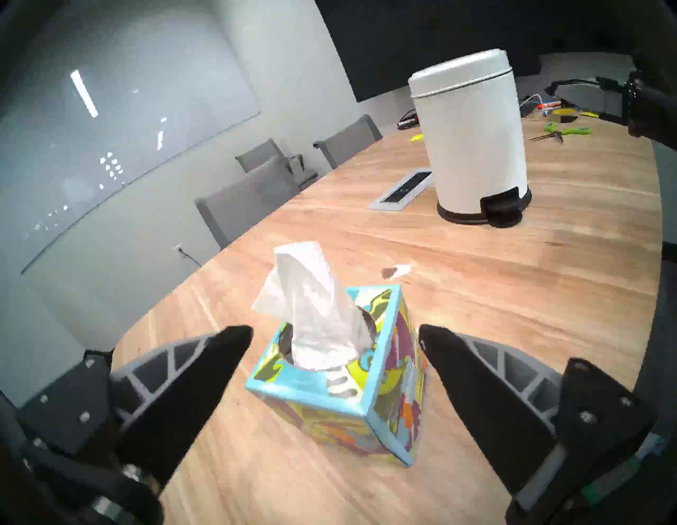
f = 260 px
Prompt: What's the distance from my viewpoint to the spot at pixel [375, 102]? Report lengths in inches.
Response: 63.0 inches

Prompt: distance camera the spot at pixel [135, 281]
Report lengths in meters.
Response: 2.167 meters

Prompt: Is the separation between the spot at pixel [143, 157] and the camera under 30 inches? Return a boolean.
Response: false

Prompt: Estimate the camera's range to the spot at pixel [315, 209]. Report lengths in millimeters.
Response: 851 millimeters

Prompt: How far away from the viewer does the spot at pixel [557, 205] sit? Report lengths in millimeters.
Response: 397 millimeters

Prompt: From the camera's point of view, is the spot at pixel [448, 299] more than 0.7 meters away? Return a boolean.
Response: false

